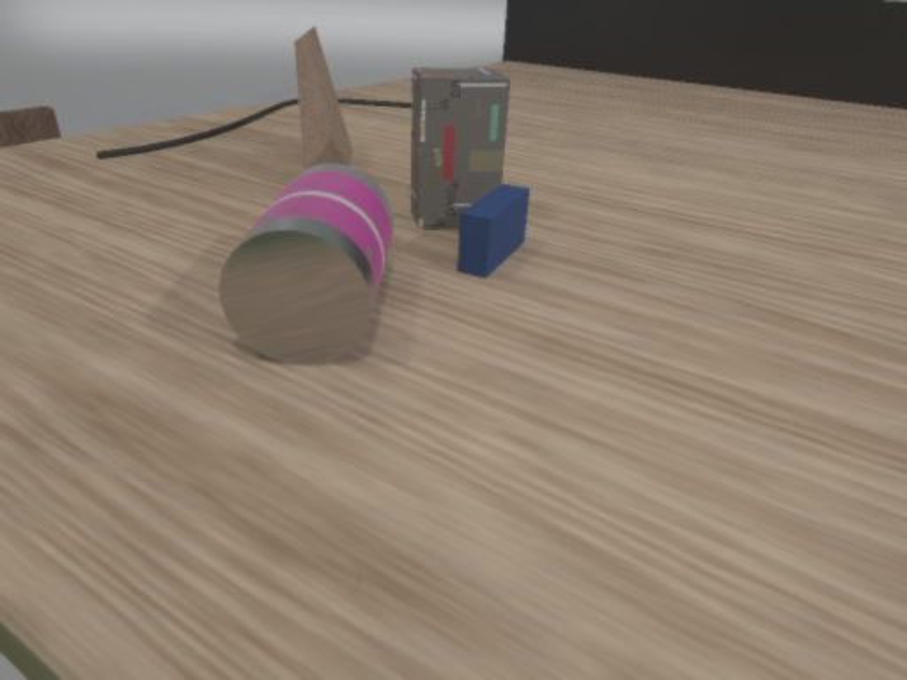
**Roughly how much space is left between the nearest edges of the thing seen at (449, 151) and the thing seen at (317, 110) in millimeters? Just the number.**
58

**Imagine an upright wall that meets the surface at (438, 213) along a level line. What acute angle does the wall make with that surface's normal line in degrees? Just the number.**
90

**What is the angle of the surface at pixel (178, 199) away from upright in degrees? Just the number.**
90

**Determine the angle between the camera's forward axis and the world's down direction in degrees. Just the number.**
60

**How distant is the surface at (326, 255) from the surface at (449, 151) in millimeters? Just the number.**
171

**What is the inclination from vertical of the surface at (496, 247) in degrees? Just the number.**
0

